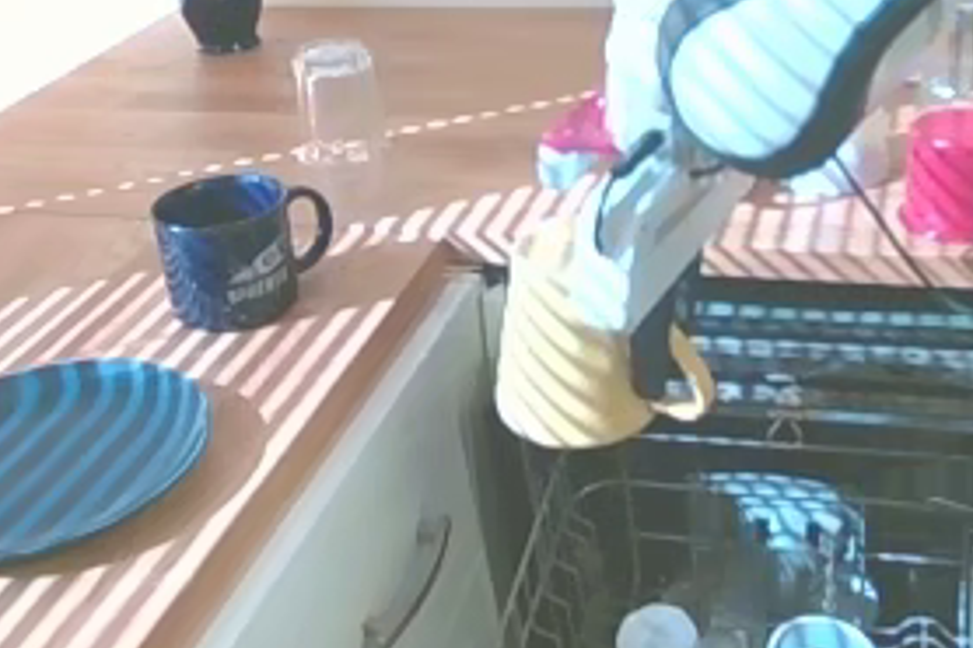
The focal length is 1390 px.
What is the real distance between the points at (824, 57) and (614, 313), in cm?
21.2
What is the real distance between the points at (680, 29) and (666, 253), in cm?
18.3
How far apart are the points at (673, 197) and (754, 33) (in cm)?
17.7
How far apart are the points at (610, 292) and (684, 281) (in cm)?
10.6
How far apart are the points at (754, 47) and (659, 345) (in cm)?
29.5
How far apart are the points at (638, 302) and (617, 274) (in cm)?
2.7
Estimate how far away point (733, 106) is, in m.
0.60
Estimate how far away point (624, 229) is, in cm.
72.1
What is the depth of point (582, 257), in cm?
73.7
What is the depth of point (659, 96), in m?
0.73
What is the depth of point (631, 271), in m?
0.73
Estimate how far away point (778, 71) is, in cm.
59.1
